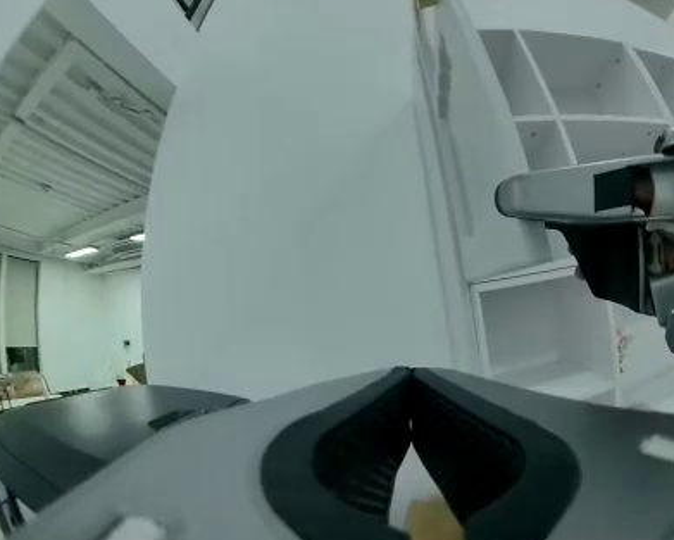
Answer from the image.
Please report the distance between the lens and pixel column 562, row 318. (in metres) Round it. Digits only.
0.50
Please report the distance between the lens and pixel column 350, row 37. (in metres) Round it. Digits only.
0.81
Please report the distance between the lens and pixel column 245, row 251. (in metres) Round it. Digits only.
0.83
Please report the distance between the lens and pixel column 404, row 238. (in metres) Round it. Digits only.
0.68
